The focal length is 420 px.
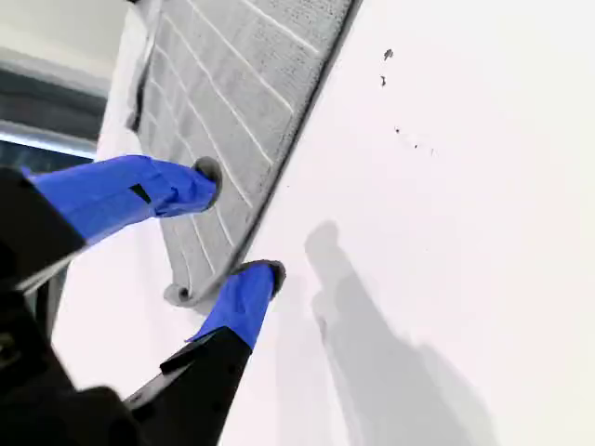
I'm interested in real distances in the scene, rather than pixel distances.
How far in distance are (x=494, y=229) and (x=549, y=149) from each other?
2.2 centimetres

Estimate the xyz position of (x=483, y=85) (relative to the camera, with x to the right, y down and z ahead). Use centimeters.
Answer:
(4.8, -3.6, 11.0)

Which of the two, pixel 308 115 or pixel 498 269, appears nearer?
pixel 498 269

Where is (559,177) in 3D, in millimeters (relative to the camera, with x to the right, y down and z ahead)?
(57, -10, 93)

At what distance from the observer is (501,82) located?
106 millimetres

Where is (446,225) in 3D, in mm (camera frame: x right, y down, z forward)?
(39, 1, 114)

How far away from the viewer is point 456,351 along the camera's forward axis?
107 mm

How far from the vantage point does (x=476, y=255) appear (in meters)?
0.106

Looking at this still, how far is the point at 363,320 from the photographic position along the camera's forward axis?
0.132m

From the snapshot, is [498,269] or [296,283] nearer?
[498,269]

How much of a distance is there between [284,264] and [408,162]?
66mm

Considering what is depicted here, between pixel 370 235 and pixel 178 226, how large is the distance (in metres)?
0.168

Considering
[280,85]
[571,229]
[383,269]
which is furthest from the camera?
[280,85]

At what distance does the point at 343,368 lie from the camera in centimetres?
13.7

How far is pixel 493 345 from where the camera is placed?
3.95 inches

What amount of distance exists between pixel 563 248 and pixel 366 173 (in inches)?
2.44

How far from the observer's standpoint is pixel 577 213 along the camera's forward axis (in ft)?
0.292

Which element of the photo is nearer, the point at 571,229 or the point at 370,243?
the point at 571,229

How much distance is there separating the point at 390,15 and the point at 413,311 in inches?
3.71

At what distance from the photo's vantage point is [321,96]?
163 millimetres

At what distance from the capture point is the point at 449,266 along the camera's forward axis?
0.366 feet

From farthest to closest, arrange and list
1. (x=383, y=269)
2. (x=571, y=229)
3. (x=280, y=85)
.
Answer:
(x=280, y=85) > (x=383, y=269) > (x=571, y=229)

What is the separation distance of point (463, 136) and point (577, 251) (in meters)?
0.041
